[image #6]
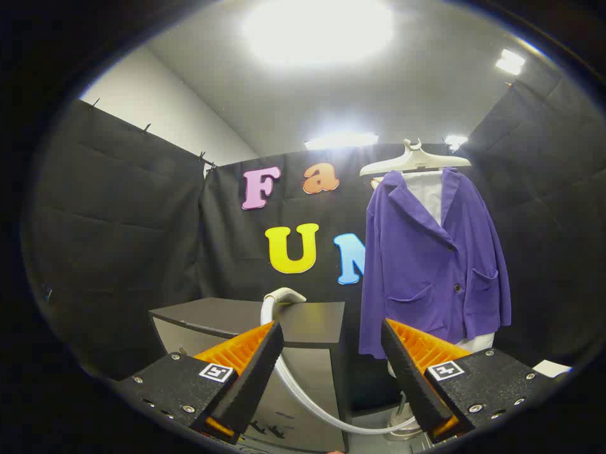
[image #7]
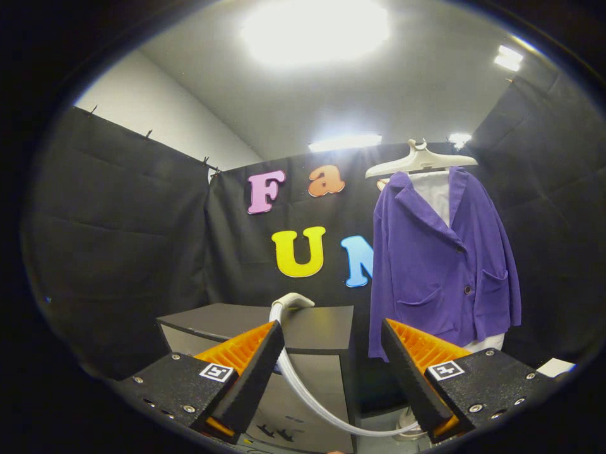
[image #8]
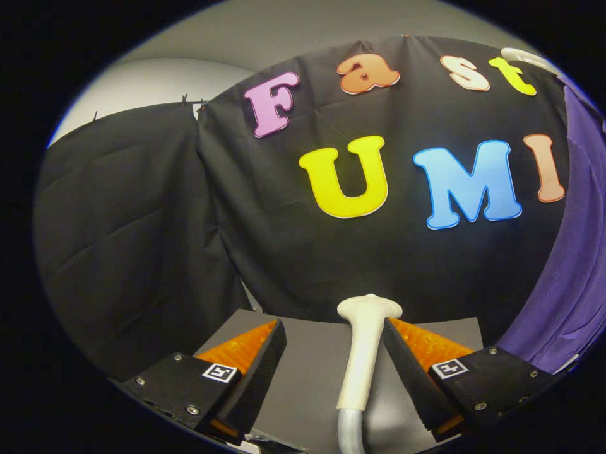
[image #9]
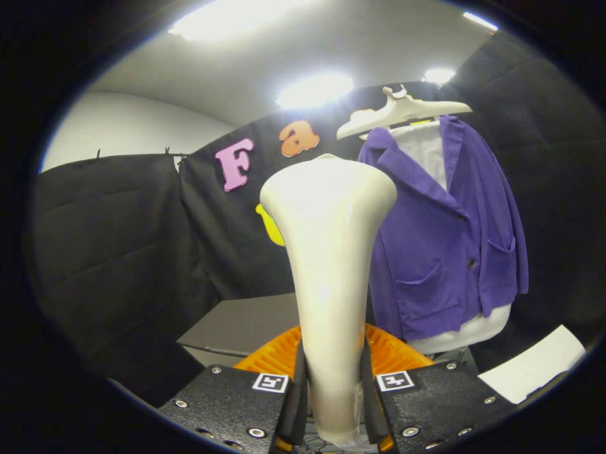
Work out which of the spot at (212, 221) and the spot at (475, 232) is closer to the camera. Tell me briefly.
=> the spot at (475, 232)
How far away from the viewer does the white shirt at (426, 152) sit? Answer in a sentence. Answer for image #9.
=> I'd say 15.3 inches.
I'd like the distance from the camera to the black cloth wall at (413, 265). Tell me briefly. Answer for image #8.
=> 27.0 inches.
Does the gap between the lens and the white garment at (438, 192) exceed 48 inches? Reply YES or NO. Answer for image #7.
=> NO
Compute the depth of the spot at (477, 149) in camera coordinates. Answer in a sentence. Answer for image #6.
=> The camera is 35.9 inches from the spot at (477, 149).
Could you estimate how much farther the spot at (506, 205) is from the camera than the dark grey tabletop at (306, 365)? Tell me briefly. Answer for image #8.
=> Looks like 6.5 inches.
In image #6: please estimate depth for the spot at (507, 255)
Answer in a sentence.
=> Its depth is about 25.8 inches.
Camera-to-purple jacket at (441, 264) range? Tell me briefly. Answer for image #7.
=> 17.1 inches from the camera.
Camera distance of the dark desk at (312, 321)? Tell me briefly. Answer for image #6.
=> Close to 17.3 inches.
